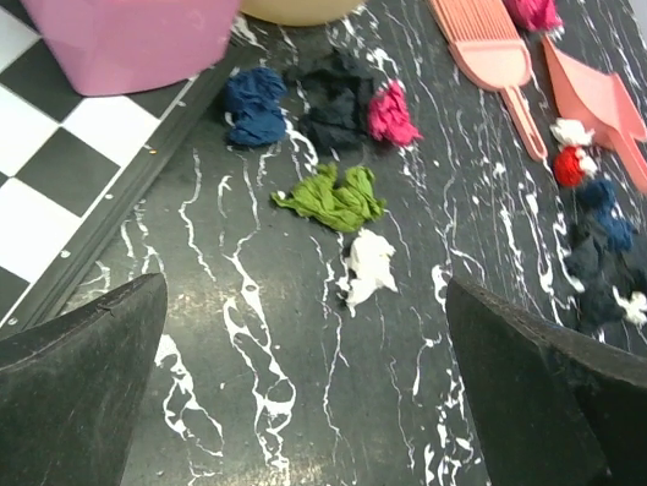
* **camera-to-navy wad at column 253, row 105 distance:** 30.5cm
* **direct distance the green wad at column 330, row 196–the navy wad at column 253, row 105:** 7.6cm
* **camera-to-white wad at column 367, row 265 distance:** 31.6cm
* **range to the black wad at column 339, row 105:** 33.5cm
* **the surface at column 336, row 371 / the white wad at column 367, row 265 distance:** 7.0cm
